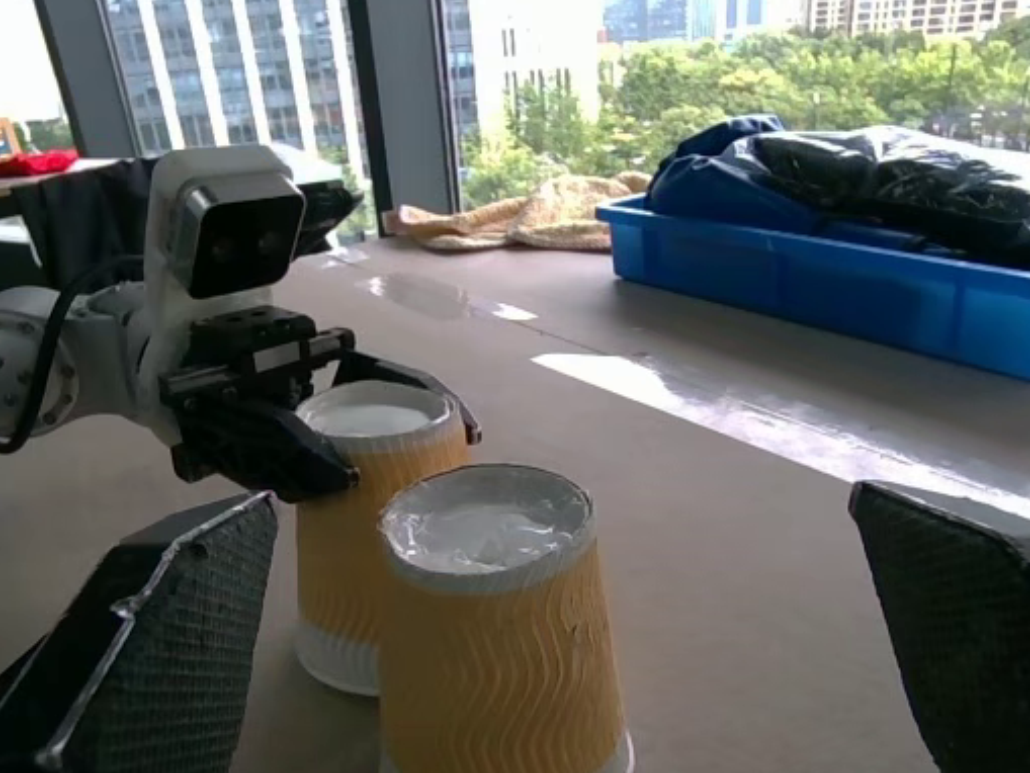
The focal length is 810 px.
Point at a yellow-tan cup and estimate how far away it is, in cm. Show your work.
Position in the image: (506, 767)
Opposite edges: (381, 665), (614, 665)
Size in the image = 614 - 381 = 233 px
Physical size ≈ 6.2 cm
Depth = focal length * physical size / size in the image = 810 * 6.2 / 233 = 21.6 cm
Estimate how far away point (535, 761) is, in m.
0.201
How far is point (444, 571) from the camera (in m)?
0.185
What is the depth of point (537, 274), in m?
0.704
